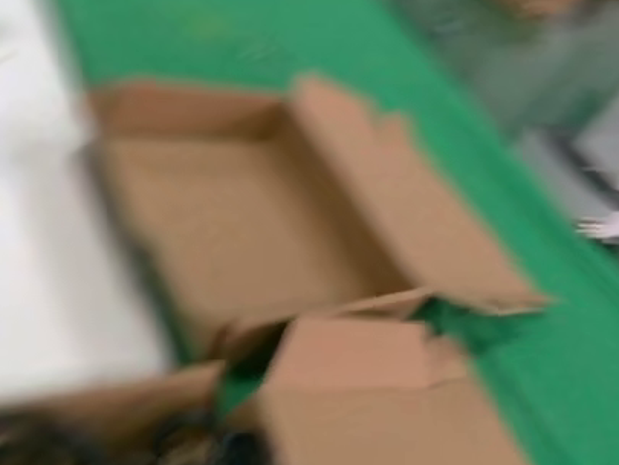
**Question:** Tell me which of point 323,138 and point 456,155 sits nearer to the lens.
**Answer:** Point 323,138 is nearer.

**Question:** Give the 3D distance separating point 480,146 and point 456,155. (in centimeters) No need to be exact.
**Answer:** approx 7 cm

**Question:** What is the depth value of point 387,201, in centimeters? No need to be exact.
**Answer:** I'd say 58 cm.

**Question:** From this vantage point, how far off is point 480,146, in centimeters? No need to be exact.
**Answer:** 84 cm.

**Question:** Hey, which is nearer the camera, point 364,401 or point 327,149?
**Answer:** Point 364,401, it seems.

**Question:** Determine the distance from point 387,201 to point 364,401. (in centimeters) No need to be exact.
**Answer:** The distance is about 22 cm.

**Question:** How far does point 598,143 lie from the point of view of this shot, in centimeters? No need to be exact.
**Answer:** 241 cm, roughly.

